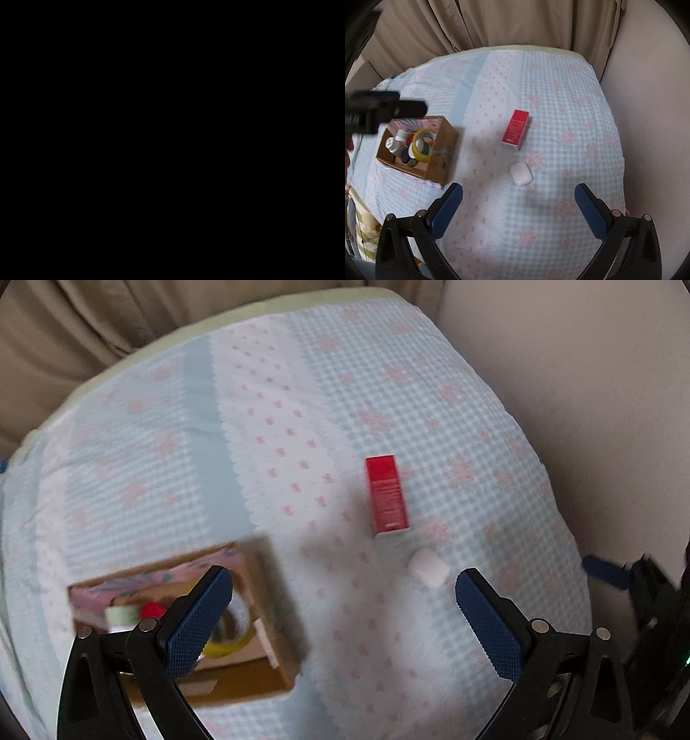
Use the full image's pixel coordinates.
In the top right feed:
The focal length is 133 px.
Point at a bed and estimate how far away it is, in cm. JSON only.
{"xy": [561, 86], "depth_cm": 42.5}
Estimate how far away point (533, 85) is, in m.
0.434
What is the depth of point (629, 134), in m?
0.427
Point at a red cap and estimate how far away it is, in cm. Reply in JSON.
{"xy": [410, 140], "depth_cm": 34.0}
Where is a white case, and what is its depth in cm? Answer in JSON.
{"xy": [521, 173], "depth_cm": 31.3}
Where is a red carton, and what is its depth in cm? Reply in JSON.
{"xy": [516, 129], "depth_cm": 32.7}
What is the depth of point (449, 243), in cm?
24.8
